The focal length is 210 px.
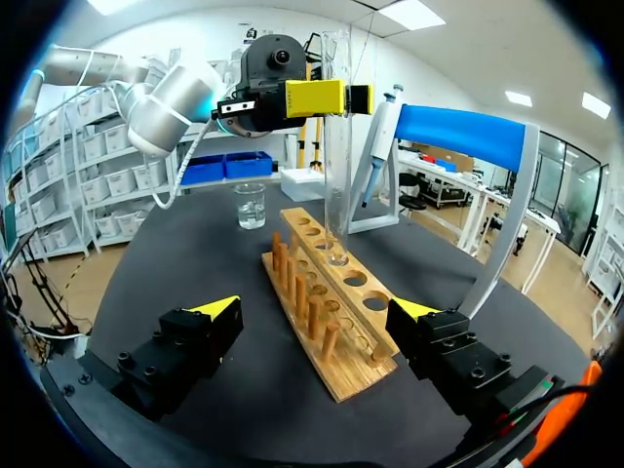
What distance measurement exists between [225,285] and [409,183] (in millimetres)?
2212

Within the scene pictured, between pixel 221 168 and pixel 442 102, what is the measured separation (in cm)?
408.1

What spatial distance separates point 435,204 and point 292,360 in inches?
138.04

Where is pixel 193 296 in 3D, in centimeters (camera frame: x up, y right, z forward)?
(-9.6, -17.0, 23.7)

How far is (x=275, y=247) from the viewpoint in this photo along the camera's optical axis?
259 millimetres

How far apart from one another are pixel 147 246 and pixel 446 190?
11.747 feet

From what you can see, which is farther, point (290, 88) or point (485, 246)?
point (485, 246)

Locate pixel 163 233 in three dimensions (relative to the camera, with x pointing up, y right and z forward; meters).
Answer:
(-0.014, -0.350, 0.376)

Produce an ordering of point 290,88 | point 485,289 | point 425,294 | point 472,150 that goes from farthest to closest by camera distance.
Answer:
point 425,294
point 472,150
point 485,289
point 290,88

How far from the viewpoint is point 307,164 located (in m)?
2.415

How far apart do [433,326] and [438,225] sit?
2.820 meters

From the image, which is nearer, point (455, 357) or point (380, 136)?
point (455, 357)

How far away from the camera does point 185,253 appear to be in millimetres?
324

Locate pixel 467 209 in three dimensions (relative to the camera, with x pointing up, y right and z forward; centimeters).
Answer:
(34.9, 285.8, 311.9)

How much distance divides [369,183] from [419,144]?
3279 millimetres

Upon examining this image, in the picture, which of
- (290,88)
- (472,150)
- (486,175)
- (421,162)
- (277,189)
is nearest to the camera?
(290,88)

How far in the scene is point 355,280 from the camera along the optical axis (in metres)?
0.296

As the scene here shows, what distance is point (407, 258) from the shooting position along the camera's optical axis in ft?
1.145

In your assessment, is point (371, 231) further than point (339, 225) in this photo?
Yes

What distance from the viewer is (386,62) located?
2218mm

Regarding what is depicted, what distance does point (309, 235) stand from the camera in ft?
0.832

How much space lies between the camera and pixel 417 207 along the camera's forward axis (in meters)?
1.856

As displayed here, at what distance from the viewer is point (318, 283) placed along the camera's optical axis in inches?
10.44
